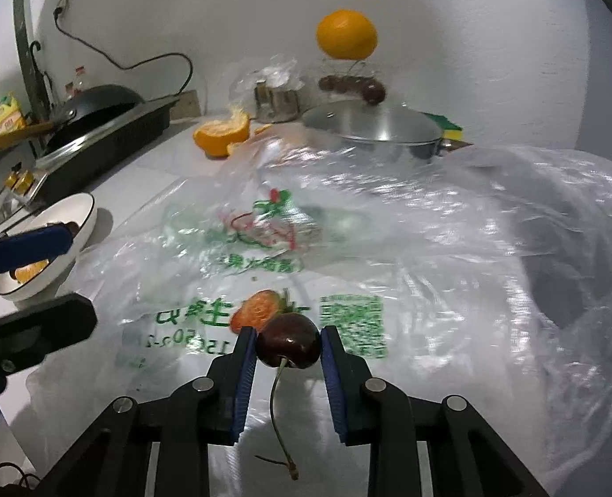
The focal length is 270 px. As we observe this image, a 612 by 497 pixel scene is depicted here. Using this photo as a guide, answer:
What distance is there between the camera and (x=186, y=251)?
0.599ft

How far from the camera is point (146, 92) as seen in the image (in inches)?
23.40

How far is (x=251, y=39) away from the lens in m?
0.460

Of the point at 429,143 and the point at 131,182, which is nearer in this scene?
the point at 429,143

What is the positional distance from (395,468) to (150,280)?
0.593 feet

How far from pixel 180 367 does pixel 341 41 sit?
43.3 cm

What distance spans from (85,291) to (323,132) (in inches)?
9.98

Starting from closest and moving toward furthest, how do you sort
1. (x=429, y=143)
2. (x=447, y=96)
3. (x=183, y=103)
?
(x=429, y=143) → (x=447, y=96) → (x=183, y=103)

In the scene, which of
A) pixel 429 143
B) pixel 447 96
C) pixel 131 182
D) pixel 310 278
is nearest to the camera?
pixel 310 278

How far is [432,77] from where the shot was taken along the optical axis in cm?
41.9

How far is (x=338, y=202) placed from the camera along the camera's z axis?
173 millimetres

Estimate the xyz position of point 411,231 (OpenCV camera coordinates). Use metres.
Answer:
(0.063, -0.011, 0.153)

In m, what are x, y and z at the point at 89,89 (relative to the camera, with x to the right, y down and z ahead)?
(-0.509, -0.398, 0.414)

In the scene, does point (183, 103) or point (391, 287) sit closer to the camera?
point (391, 287)

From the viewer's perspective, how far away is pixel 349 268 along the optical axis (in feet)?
0.628

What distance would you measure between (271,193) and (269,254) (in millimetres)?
46

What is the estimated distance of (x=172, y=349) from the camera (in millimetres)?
157

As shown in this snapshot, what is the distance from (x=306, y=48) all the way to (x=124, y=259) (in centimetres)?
53.2

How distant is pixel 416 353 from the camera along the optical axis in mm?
143

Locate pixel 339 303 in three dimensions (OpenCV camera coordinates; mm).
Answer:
(23, 37, 181)

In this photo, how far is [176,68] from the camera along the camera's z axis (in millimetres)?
533

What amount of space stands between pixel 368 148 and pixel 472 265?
0.151 m

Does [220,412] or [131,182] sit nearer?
[220,412]
